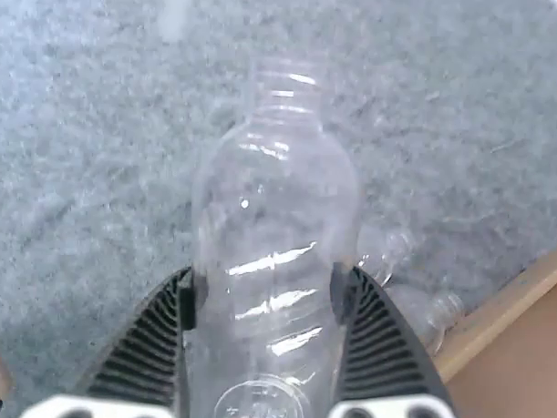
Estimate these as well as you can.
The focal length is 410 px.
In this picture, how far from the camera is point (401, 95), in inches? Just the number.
12.1

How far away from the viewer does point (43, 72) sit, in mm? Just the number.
276

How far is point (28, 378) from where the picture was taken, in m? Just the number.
0.207

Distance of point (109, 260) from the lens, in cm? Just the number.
23.3

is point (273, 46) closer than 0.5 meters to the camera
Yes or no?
Yes.

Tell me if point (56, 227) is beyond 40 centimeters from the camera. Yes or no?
No.

